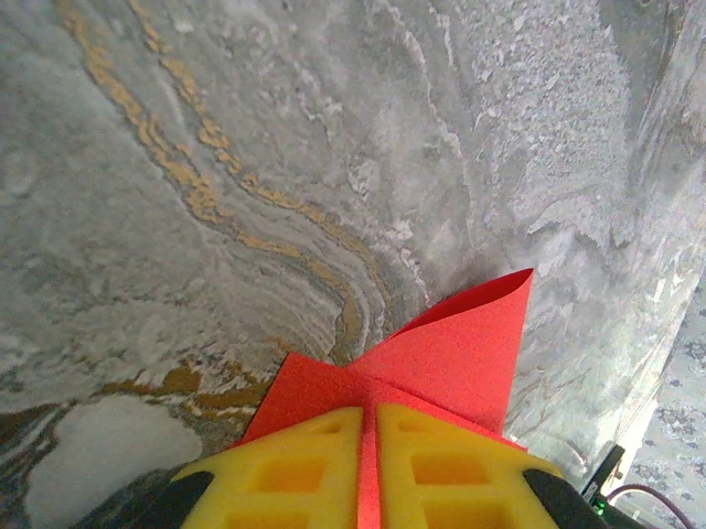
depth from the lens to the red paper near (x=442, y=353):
11 cm.
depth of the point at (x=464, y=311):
11 cm.
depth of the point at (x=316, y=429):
8 cm.
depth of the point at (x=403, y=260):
9 cm.
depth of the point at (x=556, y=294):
16 cm.
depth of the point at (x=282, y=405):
8 cm.
